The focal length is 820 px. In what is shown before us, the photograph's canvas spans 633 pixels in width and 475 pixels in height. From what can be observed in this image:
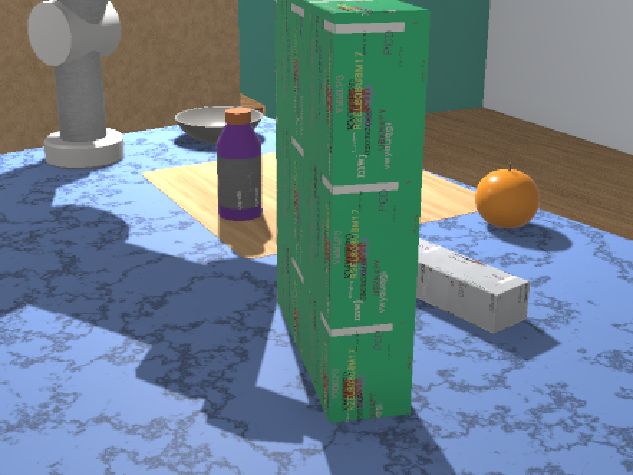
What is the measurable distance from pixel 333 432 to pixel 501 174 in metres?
0.447

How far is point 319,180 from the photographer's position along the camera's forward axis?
562 millimetres

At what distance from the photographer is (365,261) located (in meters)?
0.553

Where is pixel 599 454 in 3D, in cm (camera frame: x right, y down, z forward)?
(18.7, 14.3, 57.0)

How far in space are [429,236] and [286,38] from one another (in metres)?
0.363

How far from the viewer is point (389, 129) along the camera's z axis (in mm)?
522

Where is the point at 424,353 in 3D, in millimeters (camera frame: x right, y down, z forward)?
(88, 94, 688)

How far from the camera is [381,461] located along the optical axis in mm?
557

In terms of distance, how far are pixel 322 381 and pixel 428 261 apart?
208mm

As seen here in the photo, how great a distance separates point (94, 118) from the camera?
1.152 metres

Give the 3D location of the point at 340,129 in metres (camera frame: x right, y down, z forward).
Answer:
(0.015, -0.067, 0.515)

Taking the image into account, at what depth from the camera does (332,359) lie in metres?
0.575

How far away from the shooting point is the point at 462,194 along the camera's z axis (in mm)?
1060

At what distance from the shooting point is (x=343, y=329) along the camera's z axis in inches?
22.37

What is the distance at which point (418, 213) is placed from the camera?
0.549 metres

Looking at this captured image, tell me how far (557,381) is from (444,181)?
1.612ft
